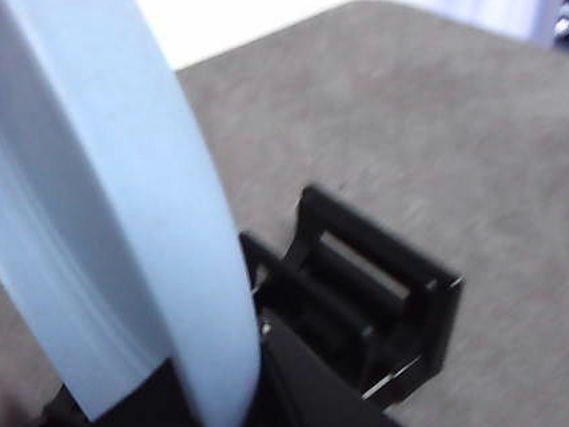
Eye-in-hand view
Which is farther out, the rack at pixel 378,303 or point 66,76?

The rack at pixel 378,303

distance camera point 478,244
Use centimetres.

46.3 centimetres

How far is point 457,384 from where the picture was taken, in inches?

14.6 inches

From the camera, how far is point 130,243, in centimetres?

7.2 centimetres

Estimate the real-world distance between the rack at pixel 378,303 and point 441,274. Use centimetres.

4.8 centimetres

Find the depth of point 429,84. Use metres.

0.655 metres

